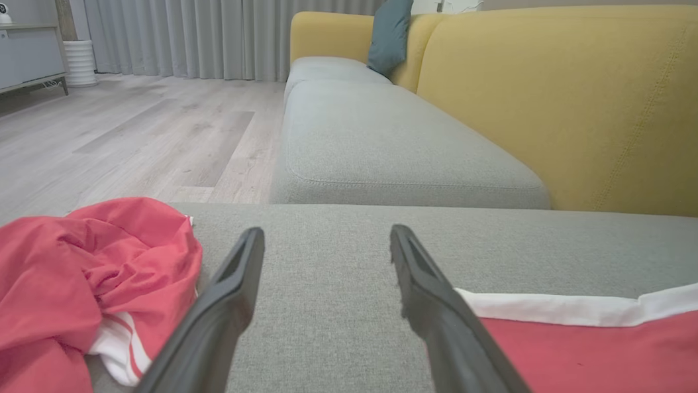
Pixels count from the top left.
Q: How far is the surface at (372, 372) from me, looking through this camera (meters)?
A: 0.213 meters from the camera.
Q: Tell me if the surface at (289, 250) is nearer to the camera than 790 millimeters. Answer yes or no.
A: yes
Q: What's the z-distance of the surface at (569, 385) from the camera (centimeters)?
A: 19.9 centimeters.
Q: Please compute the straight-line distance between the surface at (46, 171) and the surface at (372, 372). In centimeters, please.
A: Estimated: 160.9 centimeters.
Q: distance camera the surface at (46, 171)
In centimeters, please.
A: The depth is 120.2 centimeters.
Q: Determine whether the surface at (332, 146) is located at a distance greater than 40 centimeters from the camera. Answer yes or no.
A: yes
